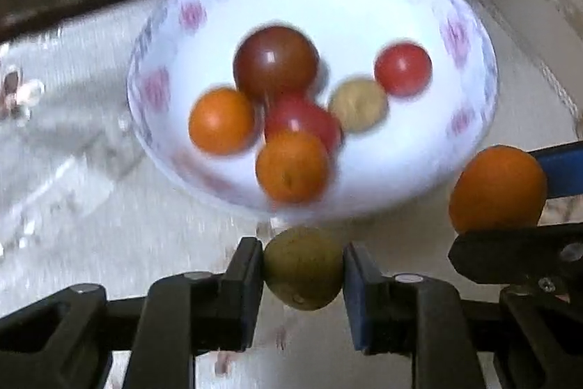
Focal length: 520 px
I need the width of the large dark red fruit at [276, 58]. ~1.6 inches.
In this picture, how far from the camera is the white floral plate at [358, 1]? ~11.7 inches.
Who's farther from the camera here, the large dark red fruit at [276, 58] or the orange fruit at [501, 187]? The large dark red fruit.
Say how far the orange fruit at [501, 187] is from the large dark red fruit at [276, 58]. ~4.9 inches.
